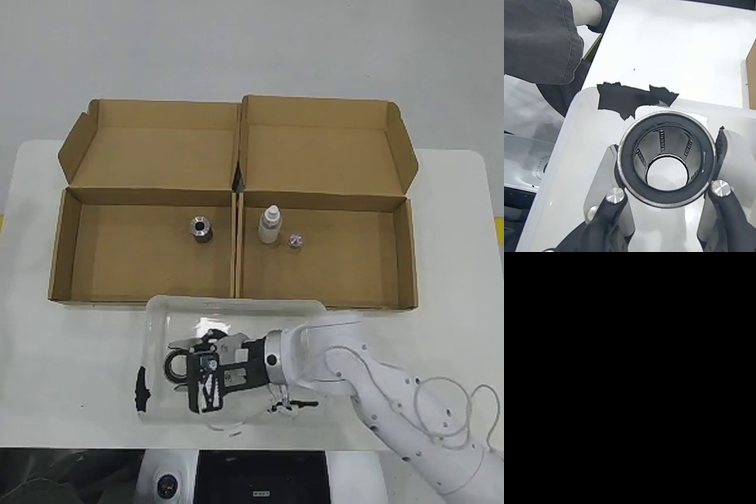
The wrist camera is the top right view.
What depth would a depth sensor at the camera report for the point at <602, 63>, in inches? Tell me briefly. Approximately 13.3 inches.
How far is the bearing at pixel <630, 167> from me, looking through this camera, in inches? Tell me briefly. 4.2 inches.
Going by depth from the camera, is the point at <747, 231> the nearer one relative to the point at <541, 66>? yes
i need the depth for the point at <599, 116>
In inches, please. Tell me briefly. Looks like 8.0 inches.
What is the depth value of the point at <516, 192>, in inches? Tell me briefly. About 19.6 inches.
Need the closer of the point at <747, 90> and the point at <508, 228> to the camera. Tell me briefly. The point at <747, 90> is the nearer one.
Tell me the distance between the point at <599, 116> and the point at <516, 192>. In inches, please. Tell me briefly. Around 16.1 inches.
